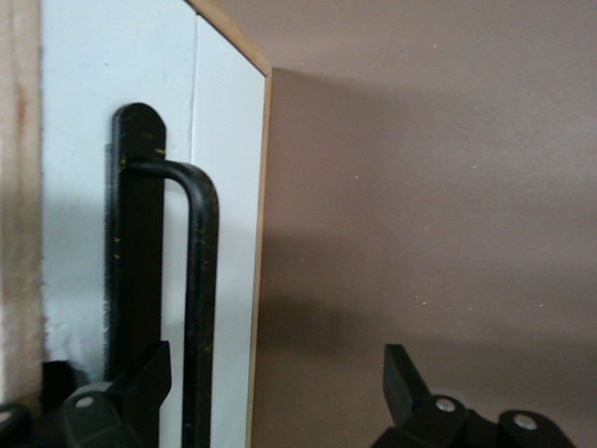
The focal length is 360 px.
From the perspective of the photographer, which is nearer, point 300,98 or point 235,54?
point 235,54

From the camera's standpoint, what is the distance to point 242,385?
284mm

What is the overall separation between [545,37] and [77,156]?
11.14 inches

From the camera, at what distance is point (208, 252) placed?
0.132 meters

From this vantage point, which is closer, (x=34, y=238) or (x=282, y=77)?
(x=34, y=238)

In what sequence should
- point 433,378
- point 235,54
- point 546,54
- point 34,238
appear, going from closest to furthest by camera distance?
point 34,238
point 235,54
point 546,54
point 433,378

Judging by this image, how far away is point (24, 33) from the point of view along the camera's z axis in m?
0.094

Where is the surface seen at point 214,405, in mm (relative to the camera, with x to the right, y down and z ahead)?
(-57, 116, 234)

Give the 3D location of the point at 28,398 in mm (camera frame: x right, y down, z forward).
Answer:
(-80, 50, 105)

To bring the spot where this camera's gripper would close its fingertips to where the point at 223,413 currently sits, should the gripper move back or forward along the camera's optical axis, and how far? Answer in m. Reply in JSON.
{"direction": "forward", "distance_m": 0.087}

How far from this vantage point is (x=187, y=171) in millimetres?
132

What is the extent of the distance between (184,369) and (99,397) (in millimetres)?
34

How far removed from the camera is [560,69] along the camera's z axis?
0.777 ft

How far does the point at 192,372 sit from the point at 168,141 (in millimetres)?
98

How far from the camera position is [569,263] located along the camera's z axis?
0.800ft

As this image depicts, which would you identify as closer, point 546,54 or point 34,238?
point 34,238

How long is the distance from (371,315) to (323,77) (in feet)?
0.610

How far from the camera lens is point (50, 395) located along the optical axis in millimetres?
112

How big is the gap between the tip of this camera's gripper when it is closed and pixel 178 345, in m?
0.050

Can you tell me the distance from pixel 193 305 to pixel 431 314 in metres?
0.196

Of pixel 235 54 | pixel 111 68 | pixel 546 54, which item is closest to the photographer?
pixel 111 68

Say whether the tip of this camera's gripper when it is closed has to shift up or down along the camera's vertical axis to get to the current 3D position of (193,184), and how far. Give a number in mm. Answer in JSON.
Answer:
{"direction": "up", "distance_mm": 78}

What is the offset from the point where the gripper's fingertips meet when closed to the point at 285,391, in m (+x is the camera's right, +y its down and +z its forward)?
(-0.003, 0.075, 0.139)

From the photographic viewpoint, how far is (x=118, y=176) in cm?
12.7

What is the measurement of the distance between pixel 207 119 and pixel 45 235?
109 millimetres

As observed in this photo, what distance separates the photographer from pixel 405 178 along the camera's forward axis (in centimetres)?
26.7

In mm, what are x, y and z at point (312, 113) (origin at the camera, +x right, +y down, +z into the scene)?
(9, -89, 279)
